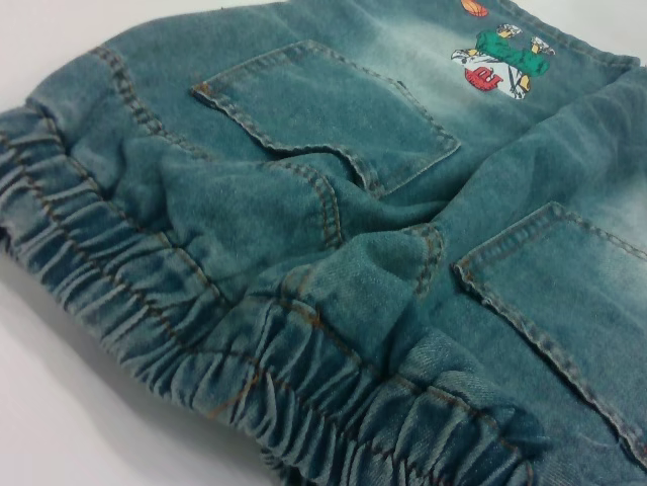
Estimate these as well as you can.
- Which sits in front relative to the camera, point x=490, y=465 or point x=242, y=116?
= point x=490, y=465
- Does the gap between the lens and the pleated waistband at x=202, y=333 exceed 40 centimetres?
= nope
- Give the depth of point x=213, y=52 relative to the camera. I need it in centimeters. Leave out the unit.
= 33.9
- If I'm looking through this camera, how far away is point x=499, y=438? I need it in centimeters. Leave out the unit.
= 21.8
